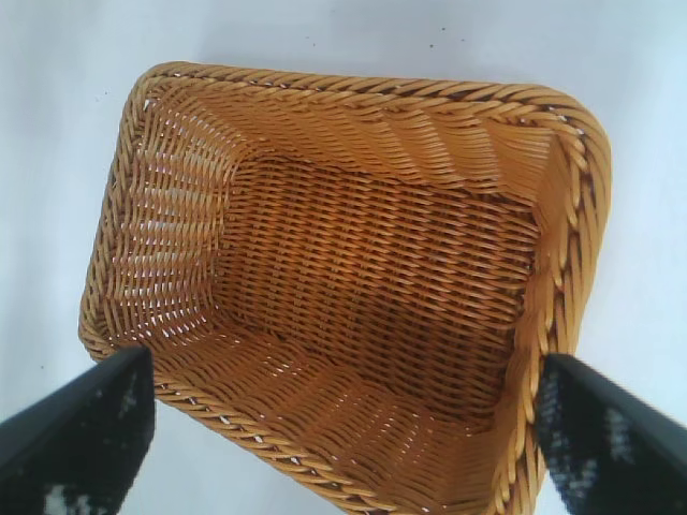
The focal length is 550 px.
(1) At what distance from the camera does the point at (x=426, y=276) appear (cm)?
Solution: 31.0 cm
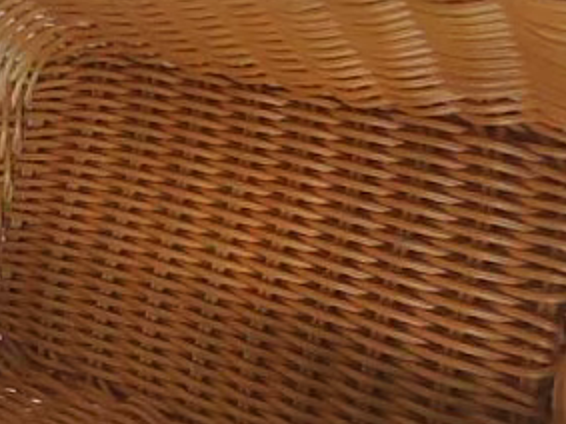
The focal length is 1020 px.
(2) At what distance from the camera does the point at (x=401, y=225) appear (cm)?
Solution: 31.2 cm
